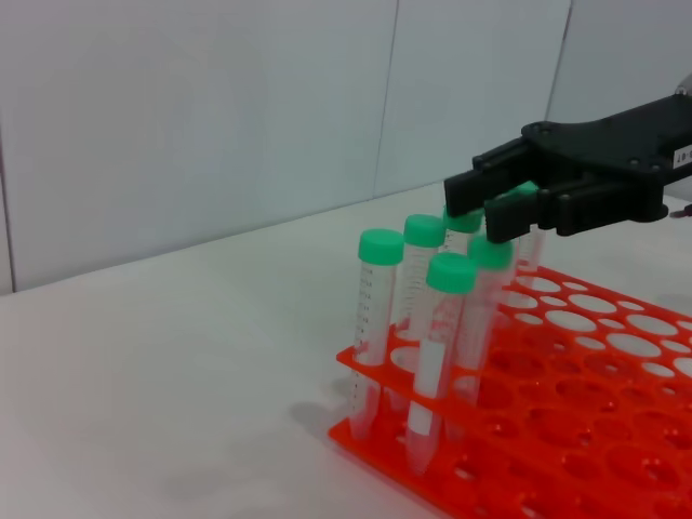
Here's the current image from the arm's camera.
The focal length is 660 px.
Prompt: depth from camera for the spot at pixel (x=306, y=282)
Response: Estimated at 52.5 centimeters.

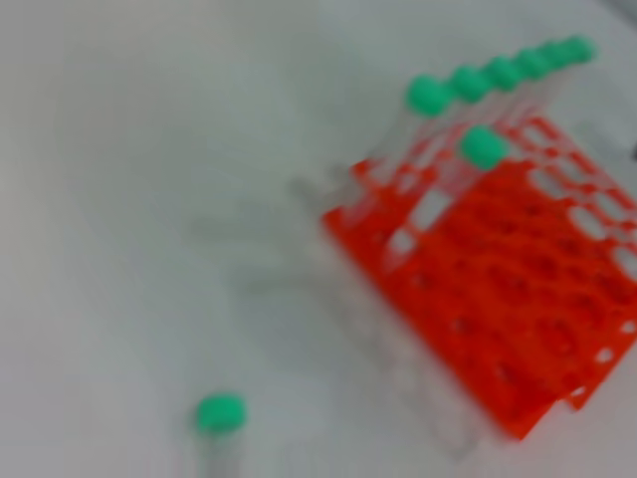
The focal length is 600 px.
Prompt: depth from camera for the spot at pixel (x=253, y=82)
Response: Estimated at 43.5 centimeters.

